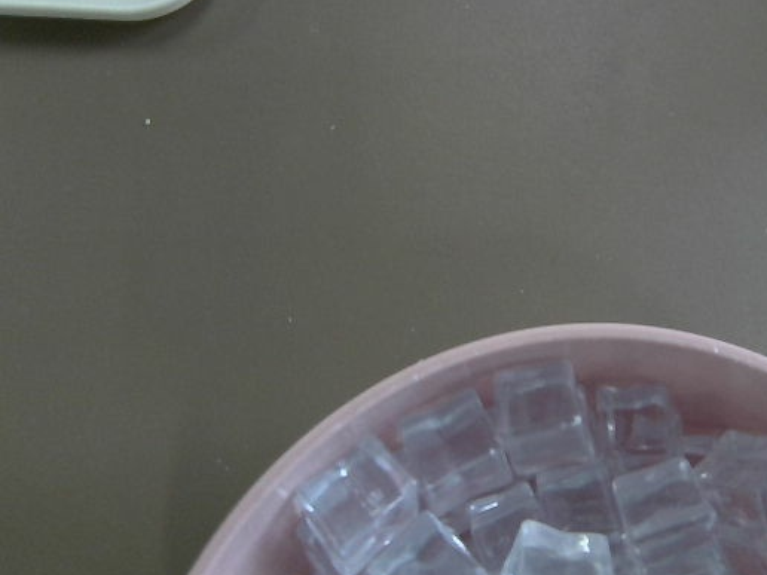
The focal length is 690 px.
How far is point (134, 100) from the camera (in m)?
0.252
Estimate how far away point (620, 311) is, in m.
0.246
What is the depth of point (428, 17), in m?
0.267
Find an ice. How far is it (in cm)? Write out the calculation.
Location: (550, 559)
Endpoints: (509, 556), (610, 556)
Apparent span = 610 - 509 = 101 px
Physical span ≈ 2.4 cm
Distance from the camera = focal length * physical span / apparent span = 690 * 2.4 / 101 = 16.4 cm
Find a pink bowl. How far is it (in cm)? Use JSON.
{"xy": [724, 385], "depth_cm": 17.7}
